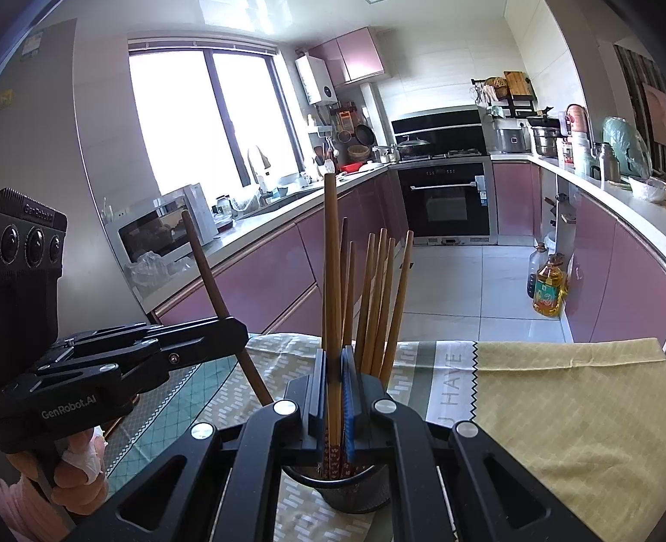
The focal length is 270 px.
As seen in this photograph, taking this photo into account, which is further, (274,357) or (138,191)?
(138,191)

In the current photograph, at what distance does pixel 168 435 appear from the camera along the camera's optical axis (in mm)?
269

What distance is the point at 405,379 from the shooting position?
0.276 meters

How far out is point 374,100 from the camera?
2290 millimetres

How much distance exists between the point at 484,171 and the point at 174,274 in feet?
7.035

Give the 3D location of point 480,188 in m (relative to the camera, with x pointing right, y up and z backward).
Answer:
(1.192, 0.693, -1.841)

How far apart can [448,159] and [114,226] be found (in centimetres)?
219.1

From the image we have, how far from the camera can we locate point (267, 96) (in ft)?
6.267

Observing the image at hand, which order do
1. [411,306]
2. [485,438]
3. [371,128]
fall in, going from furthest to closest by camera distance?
[371,128]
[411,306]
[485,438]

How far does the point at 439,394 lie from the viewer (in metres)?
0.245

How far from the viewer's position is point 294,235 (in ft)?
3.778

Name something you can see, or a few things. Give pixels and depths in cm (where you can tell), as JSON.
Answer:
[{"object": "cloth", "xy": [544, 403], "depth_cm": 18.0}, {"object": "slanted dark chopstick", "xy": [208, 274]}, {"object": "mesh cup", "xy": [355, 494]}, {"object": "tall light chopstick", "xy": [331, 274]}]

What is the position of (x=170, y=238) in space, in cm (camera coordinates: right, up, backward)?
(-57.6, 12.7, -81.0)

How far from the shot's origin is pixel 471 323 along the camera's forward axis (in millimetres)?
1310

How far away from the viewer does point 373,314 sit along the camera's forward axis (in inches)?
6.88

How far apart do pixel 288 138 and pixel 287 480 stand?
96.50 inches

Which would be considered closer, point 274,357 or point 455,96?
point 274,357

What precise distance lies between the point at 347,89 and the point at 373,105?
0.347 metres
